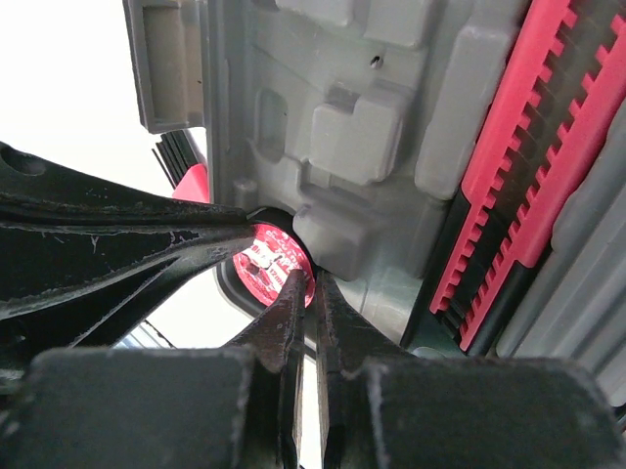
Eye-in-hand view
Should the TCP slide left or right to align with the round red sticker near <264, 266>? left
